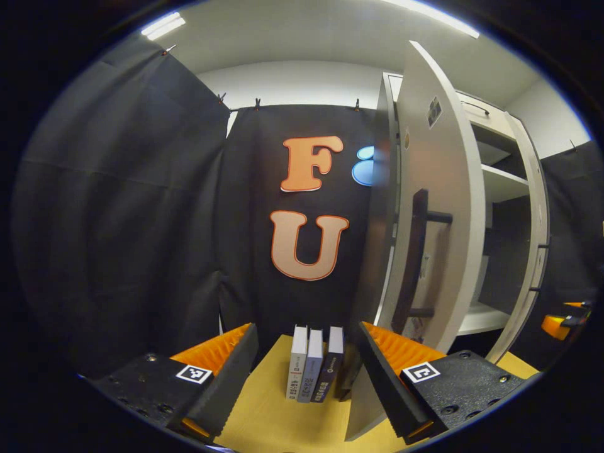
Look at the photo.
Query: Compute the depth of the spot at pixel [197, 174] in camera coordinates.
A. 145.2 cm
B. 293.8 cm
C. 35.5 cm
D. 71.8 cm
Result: D
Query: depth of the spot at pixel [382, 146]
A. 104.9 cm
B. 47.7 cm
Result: B
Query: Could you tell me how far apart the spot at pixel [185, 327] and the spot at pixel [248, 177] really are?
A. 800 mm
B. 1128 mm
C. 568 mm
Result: A
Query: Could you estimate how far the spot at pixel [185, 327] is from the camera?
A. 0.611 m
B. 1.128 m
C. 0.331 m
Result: A
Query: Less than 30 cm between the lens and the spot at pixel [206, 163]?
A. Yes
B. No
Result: B
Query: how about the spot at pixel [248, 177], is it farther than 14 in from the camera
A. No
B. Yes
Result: B
